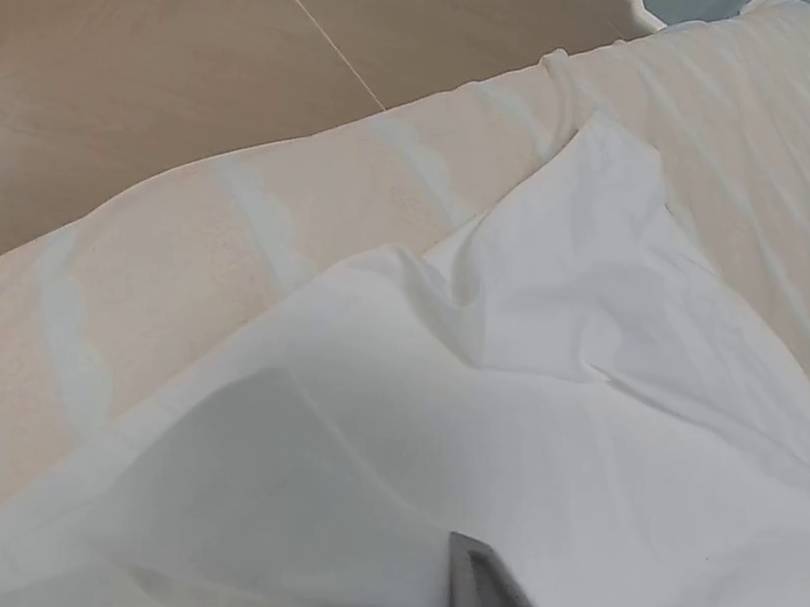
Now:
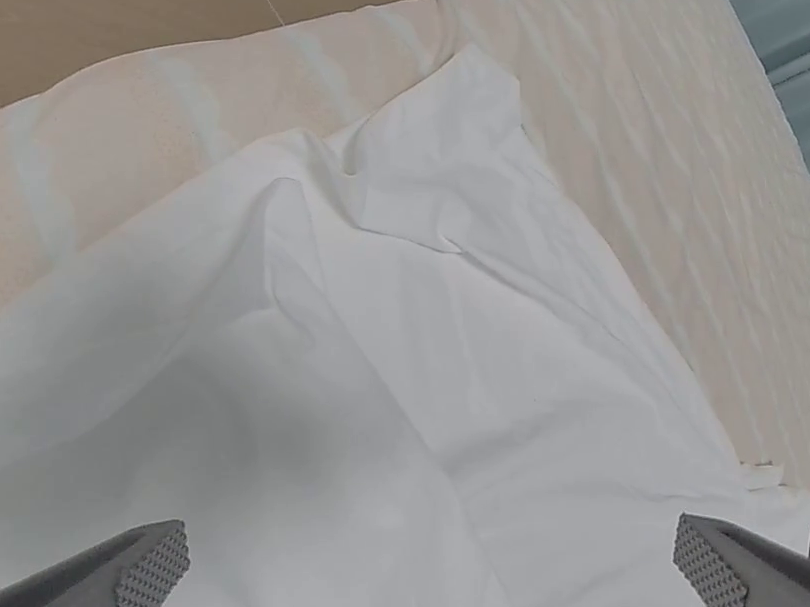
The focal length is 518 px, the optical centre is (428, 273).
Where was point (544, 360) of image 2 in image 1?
[718, 505]
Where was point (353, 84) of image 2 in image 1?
[459, 177]
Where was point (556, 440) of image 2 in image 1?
[734, 605]
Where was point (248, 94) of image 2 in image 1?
[329, 202]
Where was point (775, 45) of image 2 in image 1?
out of view
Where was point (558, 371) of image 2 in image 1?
[735, 515]
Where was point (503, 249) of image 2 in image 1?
[661, 368]
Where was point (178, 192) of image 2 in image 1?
[237, 339]
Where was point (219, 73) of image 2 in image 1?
[293, 179]
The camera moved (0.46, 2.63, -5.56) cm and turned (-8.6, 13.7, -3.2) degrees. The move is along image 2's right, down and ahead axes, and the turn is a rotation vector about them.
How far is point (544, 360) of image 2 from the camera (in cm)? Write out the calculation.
Same point in image 1: (718, 505)
Lens distortion: too large to triangulate
Estimated depth ≈ 30.1 cm
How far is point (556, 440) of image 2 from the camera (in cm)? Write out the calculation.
Same point in image 1: (734, 605)
Lens distortion: too large to triangulate
Estimated depth ≈ 28.9 cm
